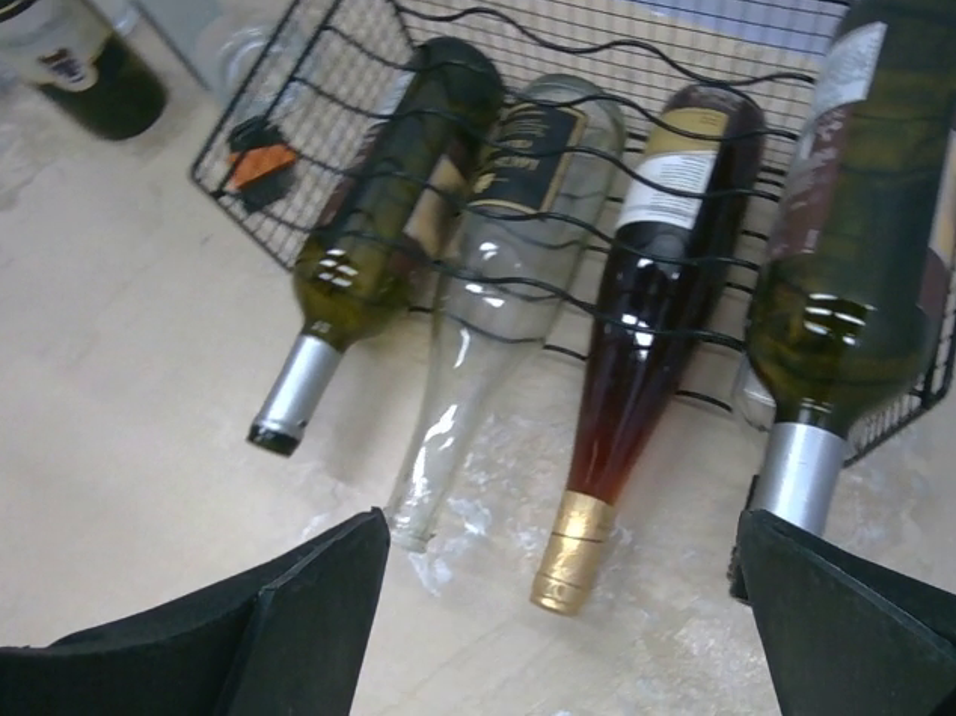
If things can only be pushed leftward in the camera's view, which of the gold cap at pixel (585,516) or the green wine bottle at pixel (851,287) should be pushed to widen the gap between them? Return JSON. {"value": "the gold cap"}
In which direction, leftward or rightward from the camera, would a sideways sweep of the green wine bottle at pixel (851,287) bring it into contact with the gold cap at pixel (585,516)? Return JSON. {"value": "leftward"}
